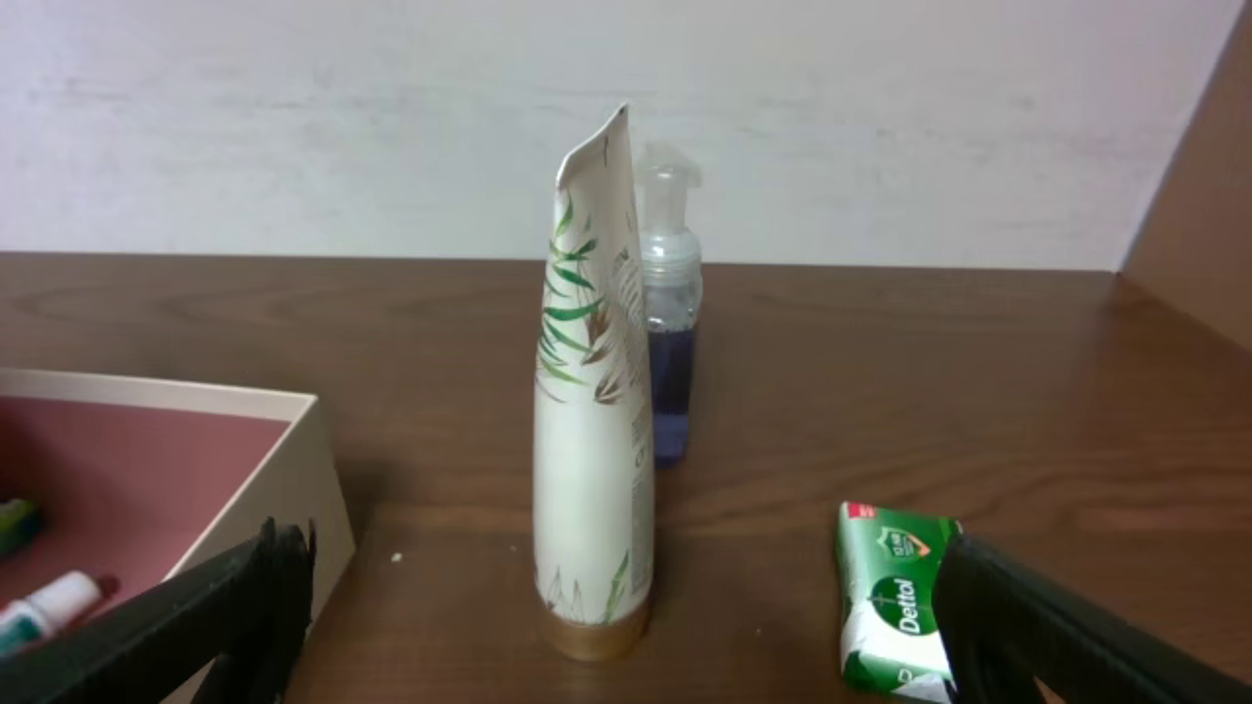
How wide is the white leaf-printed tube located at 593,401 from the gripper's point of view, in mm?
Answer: 37 millimeters.
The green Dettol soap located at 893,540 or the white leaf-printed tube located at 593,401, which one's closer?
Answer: The white leaf-printed tube.
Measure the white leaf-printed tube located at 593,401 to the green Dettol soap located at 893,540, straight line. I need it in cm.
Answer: 17.6 centimeters.
